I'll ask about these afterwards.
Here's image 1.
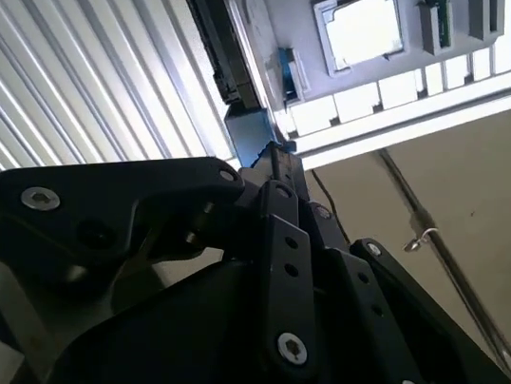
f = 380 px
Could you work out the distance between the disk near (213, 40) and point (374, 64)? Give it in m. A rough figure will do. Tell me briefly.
It comes to 0.19 metres.
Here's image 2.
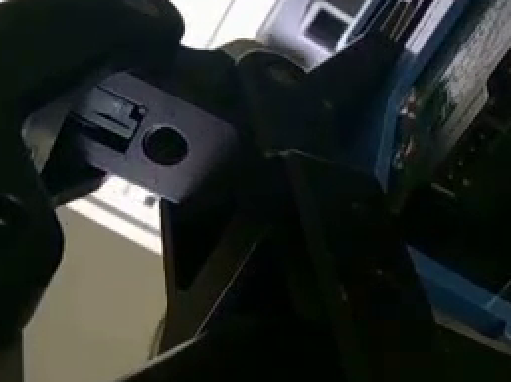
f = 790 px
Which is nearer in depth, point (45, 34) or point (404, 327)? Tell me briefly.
It looks like point (404, 327) is nearer.
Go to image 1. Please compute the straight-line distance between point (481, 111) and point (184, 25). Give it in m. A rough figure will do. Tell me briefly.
Looks like 0.27 metres.
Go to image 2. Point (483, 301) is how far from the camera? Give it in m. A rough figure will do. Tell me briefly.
Around 0.12 metres.
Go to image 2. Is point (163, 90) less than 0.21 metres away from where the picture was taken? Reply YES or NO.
YES
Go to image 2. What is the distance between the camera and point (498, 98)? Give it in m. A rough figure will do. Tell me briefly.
Depth: 0.11 metres.
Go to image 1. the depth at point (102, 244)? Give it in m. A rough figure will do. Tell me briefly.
That's 0.07 metres.
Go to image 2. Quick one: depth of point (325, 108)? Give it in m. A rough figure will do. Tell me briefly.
Approximately 0.12 metres.
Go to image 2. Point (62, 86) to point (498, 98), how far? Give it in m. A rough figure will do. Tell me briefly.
That's roughly 0.06 metres.
